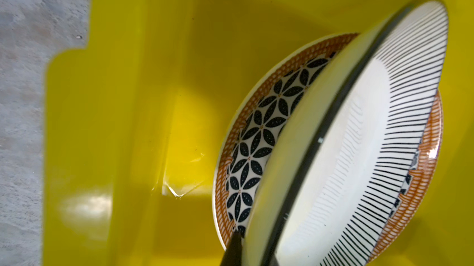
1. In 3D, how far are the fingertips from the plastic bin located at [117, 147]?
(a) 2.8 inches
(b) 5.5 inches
(a)
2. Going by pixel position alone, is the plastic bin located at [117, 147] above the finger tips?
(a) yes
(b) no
(a)
